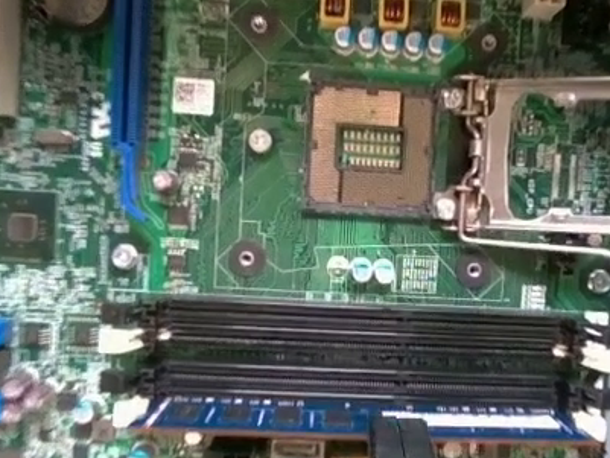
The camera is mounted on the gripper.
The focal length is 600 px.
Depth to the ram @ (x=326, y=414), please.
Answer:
Seen from the camera, the ram @ (x=326, y=414) lies at a depth of 7.3 in.
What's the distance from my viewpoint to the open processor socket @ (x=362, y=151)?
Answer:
The estimated depth of the open processor socket @ (x=362, y=151) from the camera is 7.7 in.
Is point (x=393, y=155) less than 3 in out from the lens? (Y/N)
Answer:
N
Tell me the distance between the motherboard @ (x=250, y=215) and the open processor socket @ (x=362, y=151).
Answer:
distance from the motherboard @ (x=250, y=215) to the open processor socket @ (x=362, y=151) is roughly 1.6 in
